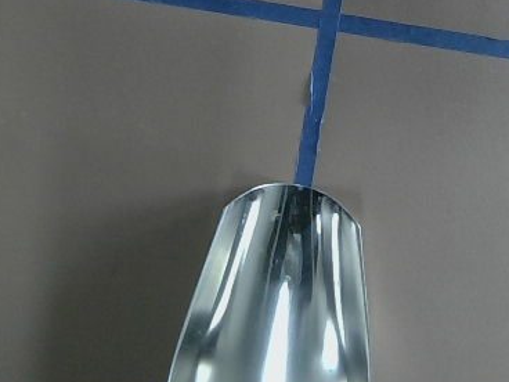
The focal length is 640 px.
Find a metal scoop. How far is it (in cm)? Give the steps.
Pixel: (269, 378)
Edges: (186, 322), (365, 322)
Size in the image = 365 - 186 = 179 px
True size ≈ 9.0 cm
Depth = focal length × true size / size in the image = 640 × 9.0 / 179 = 32.2 cm
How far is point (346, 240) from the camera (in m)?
0.330
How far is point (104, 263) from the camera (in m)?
0.341
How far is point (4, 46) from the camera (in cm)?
33.7
